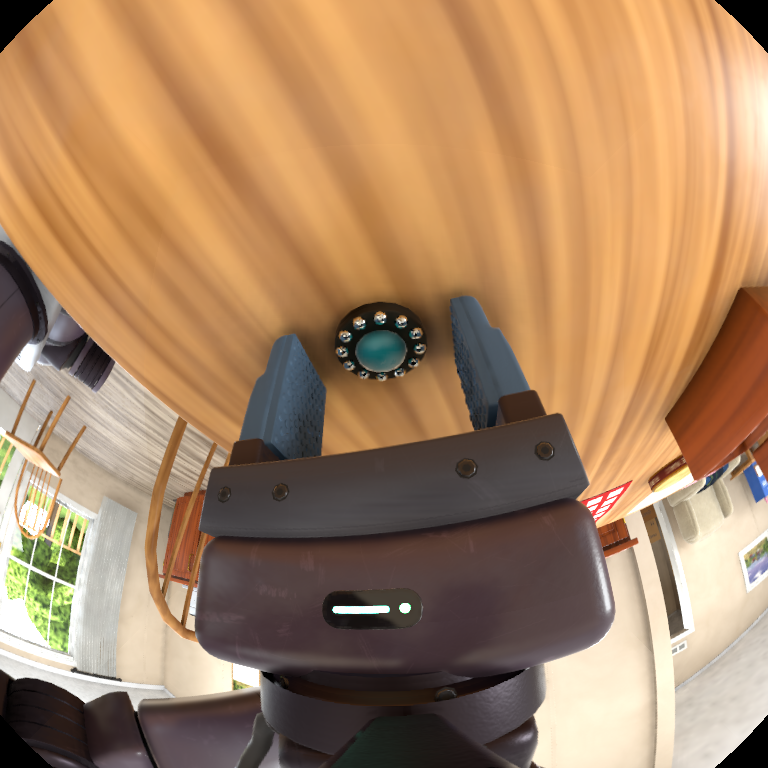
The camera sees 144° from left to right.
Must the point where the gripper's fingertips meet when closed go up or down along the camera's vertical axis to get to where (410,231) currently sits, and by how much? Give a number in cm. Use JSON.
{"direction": "up", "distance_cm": 3.8}

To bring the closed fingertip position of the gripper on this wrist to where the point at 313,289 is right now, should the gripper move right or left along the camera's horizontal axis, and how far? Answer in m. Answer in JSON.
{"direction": "left", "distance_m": 0.026}

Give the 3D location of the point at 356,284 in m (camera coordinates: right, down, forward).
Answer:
(-0.011, -0.038, 0.113)

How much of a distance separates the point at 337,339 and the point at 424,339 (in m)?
0.037

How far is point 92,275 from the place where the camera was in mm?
90

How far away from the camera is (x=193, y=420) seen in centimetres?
17.5

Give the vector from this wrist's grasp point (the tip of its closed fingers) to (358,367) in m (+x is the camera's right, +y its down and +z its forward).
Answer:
(-0.010, 0.008, 0.008)

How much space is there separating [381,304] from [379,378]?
0.120 feet

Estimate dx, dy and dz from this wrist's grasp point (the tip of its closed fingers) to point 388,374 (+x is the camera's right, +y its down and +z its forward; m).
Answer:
(0.004, 0.011, 0.012)

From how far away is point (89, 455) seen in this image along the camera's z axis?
1.834 metres

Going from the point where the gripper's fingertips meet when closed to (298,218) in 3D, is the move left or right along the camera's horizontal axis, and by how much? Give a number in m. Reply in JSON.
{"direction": "left", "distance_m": 0.028}

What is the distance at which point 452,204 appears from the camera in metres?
0.090

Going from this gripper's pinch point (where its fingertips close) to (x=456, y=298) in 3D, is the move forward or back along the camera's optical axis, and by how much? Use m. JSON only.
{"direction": "back", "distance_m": 0.020}

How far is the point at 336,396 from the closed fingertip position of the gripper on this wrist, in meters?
0.045

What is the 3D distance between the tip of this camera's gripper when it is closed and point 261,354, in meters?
0.057

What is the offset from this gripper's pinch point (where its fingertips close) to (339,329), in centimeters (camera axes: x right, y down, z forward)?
(-1.7, -0.7, -0.8)

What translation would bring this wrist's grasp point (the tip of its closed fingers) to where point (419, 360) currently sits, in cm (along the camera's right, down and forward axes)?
(1.7, 0.5, 0.6)

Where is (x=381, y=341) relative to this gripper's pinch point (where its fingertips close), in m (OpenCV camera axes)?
(0.000, -0.002, -0.010)

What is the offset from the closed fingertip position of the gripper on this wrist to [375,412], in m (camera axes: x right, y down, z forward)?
(-0.003, 0.031, 0.044)

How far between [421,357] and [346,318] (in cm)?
3.8
